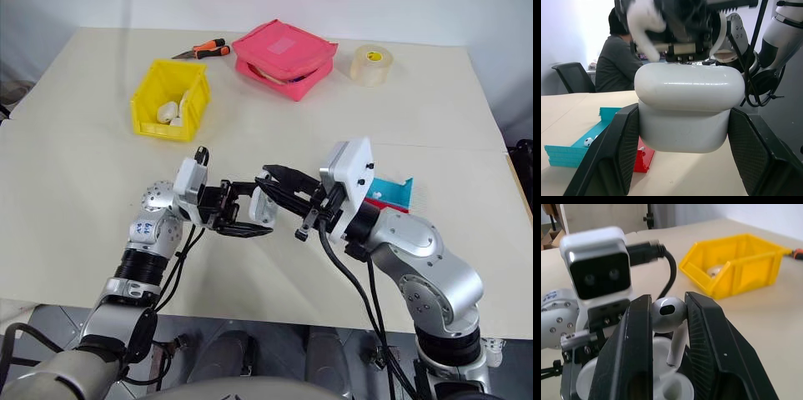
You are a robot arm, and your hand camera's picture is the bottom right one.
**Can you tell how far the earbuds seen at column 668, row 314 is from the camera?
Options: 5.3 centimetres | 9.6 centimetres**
9.6 centimetres

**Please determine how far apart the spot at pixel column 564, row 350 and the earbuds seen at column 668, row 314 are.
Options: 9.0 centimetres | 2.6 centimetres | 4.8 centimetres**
9.0 centimetres

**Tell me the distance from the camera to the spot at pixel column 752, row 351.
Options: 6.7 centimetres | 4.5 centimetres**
6.7 centimetres

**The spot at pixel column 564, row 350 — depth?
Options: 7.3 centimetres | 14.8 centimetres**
14.8 centimetres

